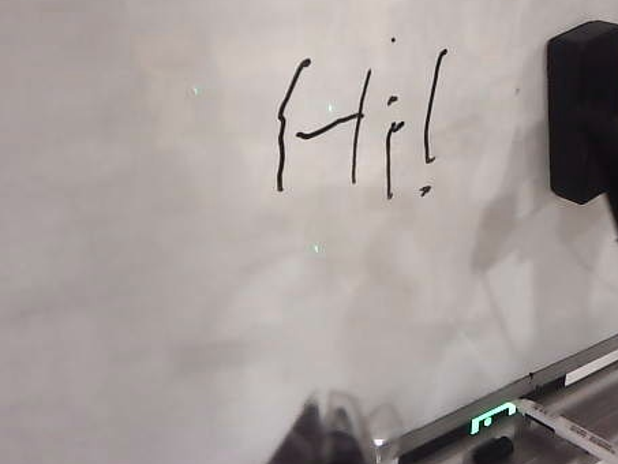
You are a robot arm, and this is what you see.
(1) Do I correct left or right to get aligned with the whiteboard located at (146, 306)?
Solution: Left
(2) Left or right: which way must the jaws travel to line up with the black eraser located at (583, 56)?
Solution: Right
(3) Forward gap along the gripper's pointing direction between gripper tips and the whiteboard? A rough figure will do.
Solution: 18 centimeters
(4) How far ahead of your fingertips is the black eraser located at (583, 56), counting only the way the gripper faces? A rough figure will do.
Solution: 32 centimeters
